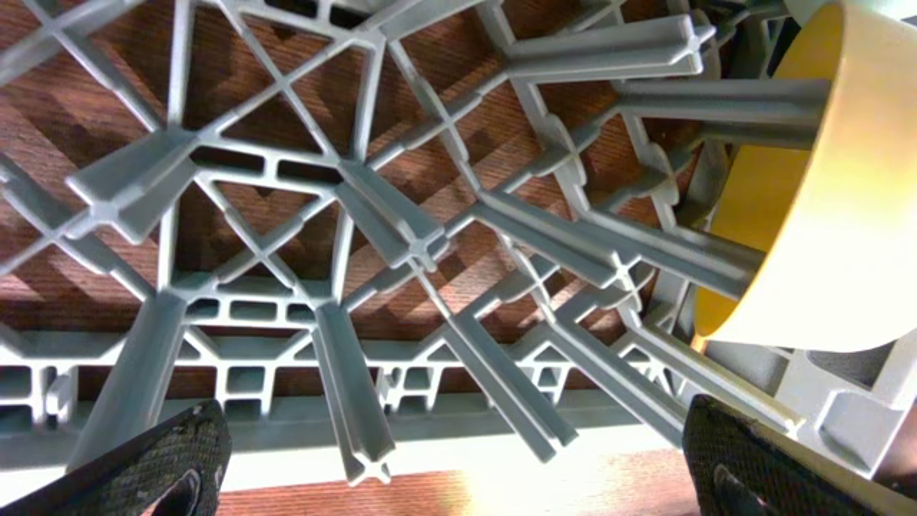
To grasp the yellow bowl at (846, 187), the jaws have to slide right.
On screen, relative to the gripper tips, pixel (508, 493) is lower.
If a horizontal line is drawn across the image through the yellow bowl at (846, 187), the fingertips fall below it.
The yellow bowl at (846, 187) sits 115 mm from the camera.
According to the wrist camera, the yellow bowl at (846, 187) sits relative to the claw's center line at 38 mm up.
